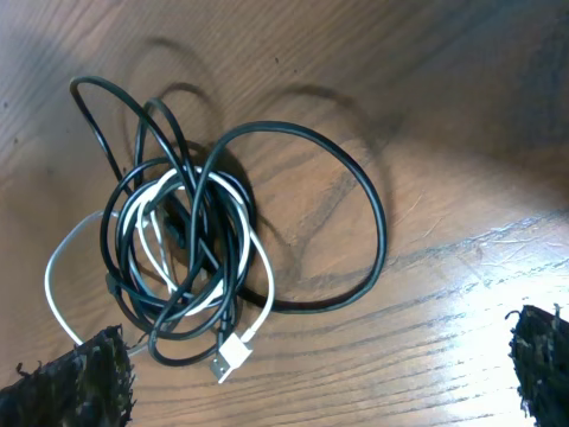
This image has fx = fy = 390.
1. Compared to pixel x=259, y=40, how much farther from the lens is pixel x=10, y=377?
32.6 centimeters
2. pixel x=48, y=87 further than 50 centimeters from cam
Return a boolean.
false
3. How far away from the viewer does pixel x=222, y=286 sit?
22.6 centimeters
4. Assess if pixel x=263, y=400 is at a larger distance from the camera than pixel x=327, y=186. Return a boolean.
true
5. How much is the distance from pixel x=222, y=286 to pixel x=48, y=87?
27.2 centimeters
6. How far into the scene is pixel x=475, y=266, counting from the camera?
15.9 centimeters
